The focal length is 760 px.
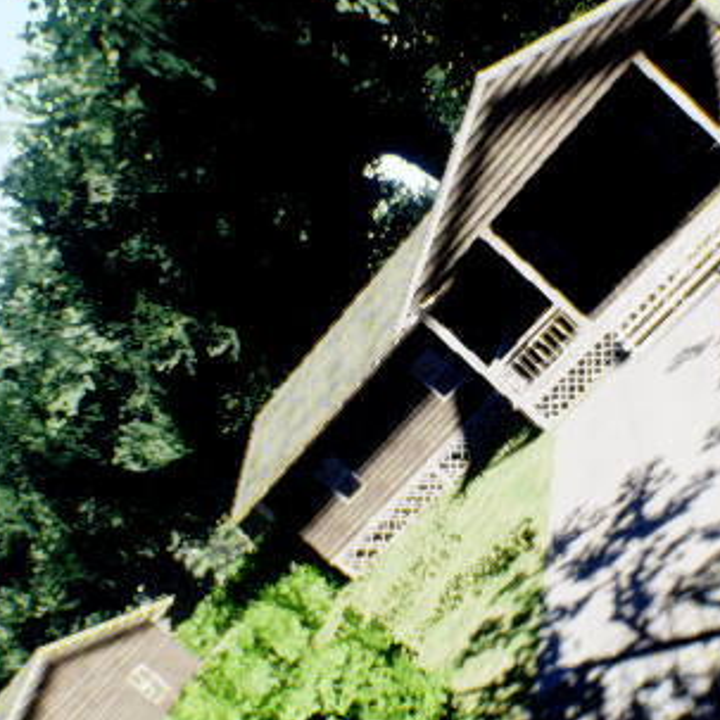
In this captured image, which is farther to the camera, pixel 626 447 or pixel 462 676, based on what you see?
pixel 626 447

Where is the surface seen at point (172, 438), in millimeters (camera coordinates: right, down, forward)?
(-9643, 4188, 42053)

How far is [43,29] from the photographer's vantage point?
110ft

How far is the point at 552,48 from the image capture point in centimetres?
1621

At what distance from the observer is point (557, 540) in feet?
39.5

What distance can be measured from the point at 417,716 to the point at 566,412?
33.3 ft

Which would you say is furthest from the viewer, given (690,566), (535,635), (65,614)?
(65,614)

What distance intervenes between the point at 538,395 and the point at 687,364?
5.59 m

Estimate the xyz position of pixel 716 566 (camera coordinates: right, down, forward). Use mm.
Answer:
(3665, 2127, 7357)

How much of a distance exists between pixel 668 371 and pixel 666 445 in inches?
118

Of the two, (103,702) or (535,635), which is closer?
(535,635)

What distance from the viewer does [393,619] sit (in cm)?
1760

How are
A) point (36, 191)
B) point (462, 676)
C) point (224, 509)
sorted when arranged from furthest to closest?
1. point (224, 509)
2. point (36, 191)
3. point (462, 676)

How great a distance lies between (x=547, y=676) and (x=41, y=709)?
85.5 ft

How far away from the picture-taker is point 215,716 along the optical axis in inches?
799

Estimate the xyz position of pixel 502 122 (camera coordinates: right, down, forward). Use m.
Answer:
(3.27, -5.35, 16.88)

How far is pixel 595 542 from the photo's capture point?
10604 mm

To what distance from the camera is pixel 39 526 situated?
6459 cm

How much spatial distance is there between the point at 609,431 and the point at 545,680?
6.27 metres

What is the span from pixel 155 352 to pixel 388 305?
16670 millimetres

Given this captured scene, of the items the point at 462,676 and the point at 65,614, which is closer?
the point at 462,676

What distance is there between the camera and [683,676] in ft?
21.1

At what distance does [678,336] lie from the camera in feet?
48.4
